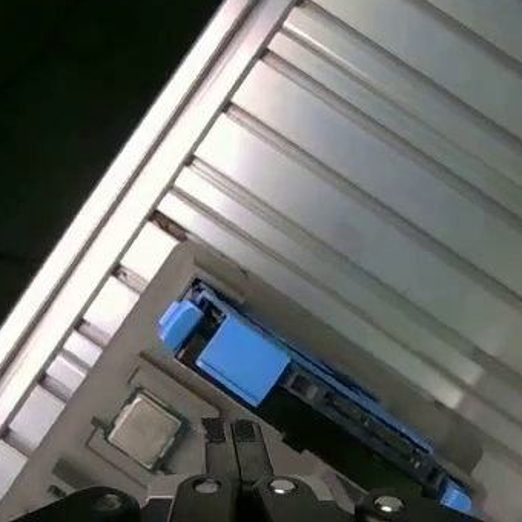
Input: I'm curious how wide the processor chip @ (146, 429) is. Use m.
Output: 0.03 m.
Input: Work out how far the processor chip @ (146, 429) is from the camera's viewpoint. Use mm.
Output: 342 mm.
